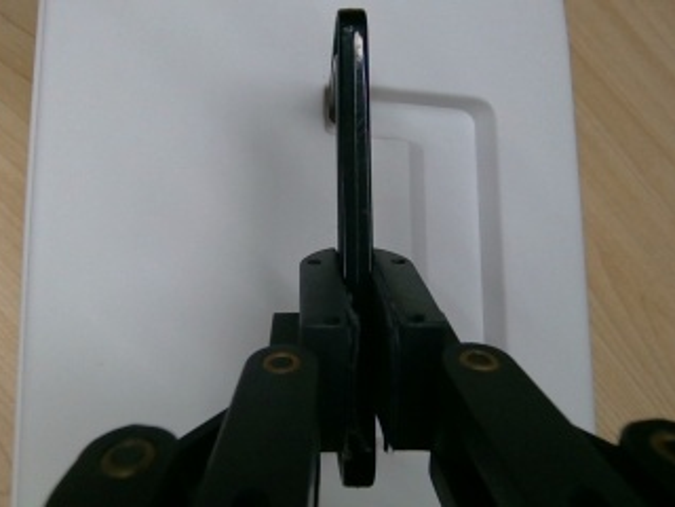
Of the point at 595,246 and the black handle at 353,136, the one in front from the camera's view is the black handle at 353,136.
Measured from the camera, the point at 625,186 is 22.2 cm away.
The point at 155,267 sits 16.5 cm from the camera.
